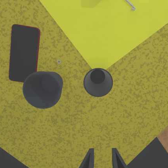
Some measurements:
Compared with the fingertips, the cup at <98, 82> sits off to the side by 10 mm left.
Lining up the fingers on the phone means moving them 213 mm left and 67 mm up.
